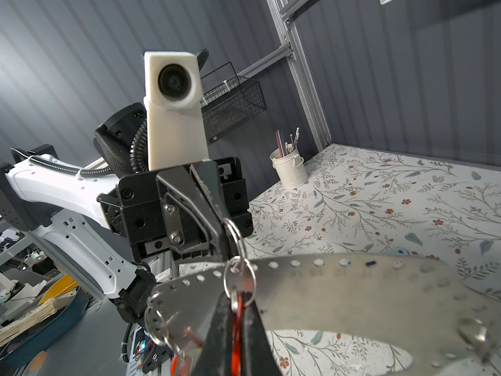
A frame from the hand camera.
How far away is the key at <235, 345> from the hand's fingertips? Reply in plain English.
The separation between the fingertips and the key at <235, 345> measures 27 millimeters.
